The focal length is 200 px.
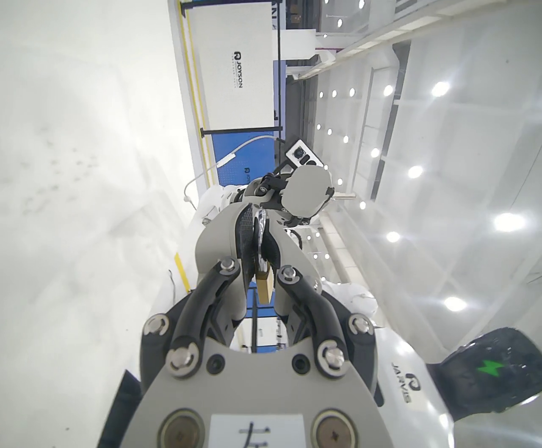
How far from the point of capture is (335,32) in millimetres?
4951

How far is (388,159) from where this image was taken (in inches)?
191.87

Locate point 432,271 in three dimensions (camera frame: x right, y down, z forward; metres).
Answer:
(3.525, 0.974, 4.074)

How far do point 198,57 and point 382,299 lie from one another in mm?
6489

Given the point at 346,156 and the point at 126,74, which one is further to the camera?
the point at 346,156

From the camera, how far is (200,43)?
89.39 inches

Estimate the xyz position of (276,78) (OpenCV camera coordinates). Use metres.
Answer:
(0.159, -1.833, 2.482)

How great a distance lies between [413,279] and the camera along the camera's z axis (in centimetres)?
450.1

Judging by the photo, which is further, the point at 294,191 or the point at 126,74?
the point at 126,74

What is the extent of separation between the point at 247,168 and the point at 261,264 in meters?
3.17

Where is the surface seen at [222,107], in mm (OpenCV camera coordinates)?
(-546, -1549, 2652)

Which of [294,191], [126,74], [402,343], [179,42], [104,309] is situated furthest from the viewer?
[179,42]

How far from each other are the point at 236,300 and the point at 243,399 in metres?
0.04

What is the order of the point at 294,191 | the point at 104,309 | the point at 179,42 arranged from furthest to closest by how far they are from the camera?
the point at 179,42, the point at 104,309, the point at 294,191

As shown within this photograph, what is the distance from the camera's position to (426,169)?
3.98 m

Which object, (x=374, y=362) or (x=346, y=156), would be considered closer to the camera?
(x=374, y=362)

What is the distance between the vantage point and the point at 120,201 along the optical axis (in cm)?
29.5

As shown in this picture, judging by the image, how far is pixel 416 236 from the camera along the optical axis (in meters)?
4.36

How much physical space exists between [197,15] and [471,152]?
454.5 cm

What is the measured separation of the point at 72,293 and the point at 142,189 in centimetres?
19.8

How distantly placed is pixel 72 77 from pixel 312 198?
29.3 cm

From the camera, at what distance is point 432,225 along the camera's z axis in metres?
4.00

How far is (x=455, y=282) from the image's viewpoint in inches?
143.99
